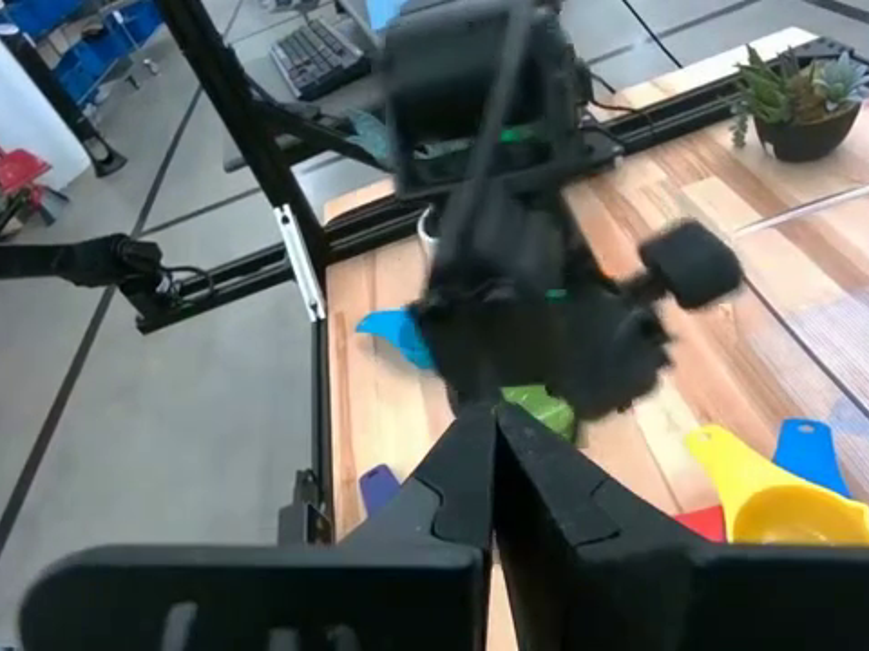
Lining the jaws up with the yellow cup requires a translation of 0.210m right and 0.183m down.
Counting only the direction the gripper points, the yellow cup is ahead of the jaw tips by 0.207m.
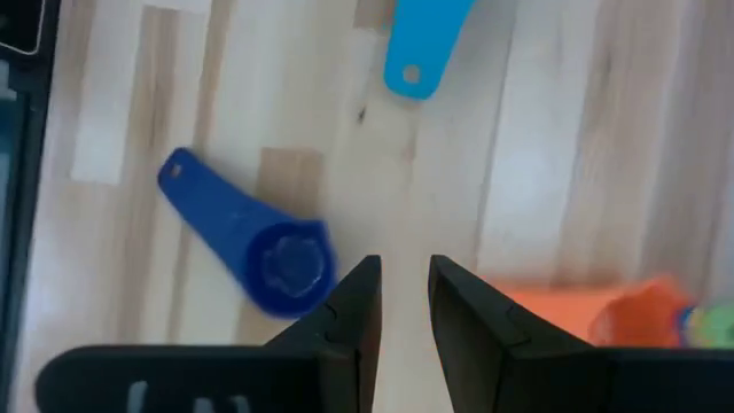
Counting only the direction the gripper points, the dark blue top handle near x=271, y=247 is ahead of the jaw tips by 0.095m.
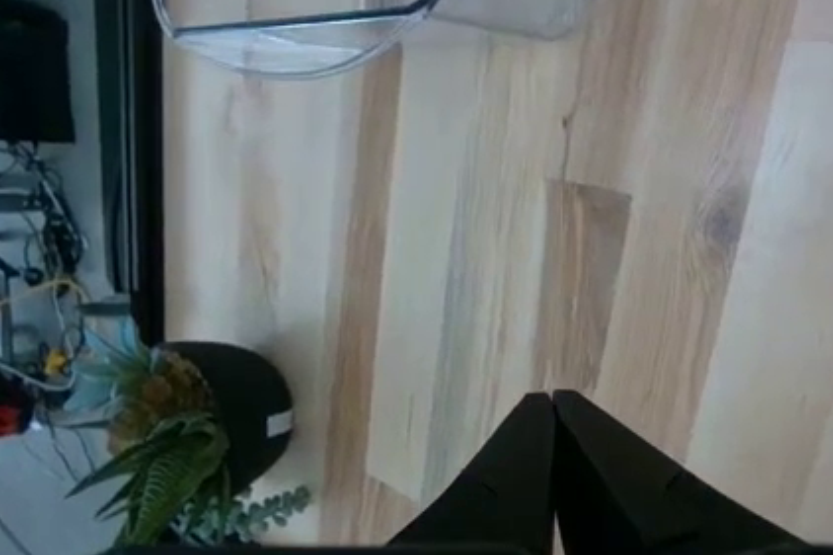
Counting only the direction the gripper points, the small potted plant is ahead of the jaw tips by 0.208m.
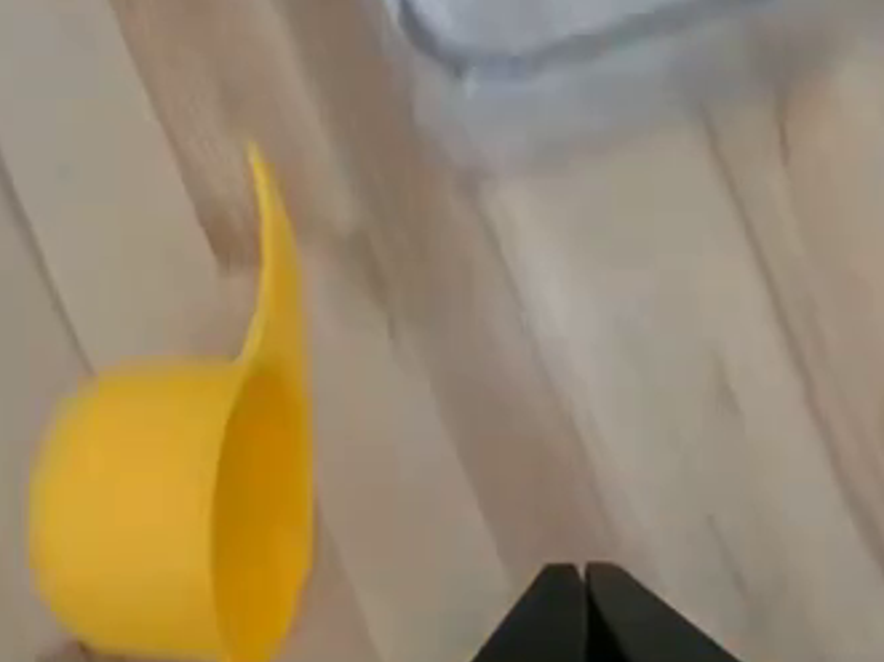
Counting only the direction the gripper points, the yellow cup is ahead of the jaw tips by 0.055m.
